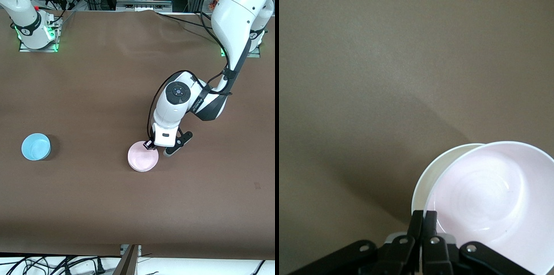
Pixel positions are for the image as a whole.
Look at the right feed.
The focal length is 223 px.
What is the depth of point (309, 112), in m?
0.215
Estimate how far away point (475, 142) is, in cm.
25.0
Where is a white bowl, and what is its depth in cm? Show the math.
Pixel: (423, 179)
Edges: (411, 203), (465, 144)
Size in pixels = √((465 - 411)² + (203 - 144)²) = 80 px
Physical size ≈ 8.5 cm
Depth = focal length × physical size / size in pixels = 223 × 8.5 / 80 = 23.7 cm
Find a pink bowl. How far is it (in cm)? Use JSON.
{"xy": [506, 200], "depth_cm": 19.8}
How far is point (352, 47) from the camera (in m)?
0.216
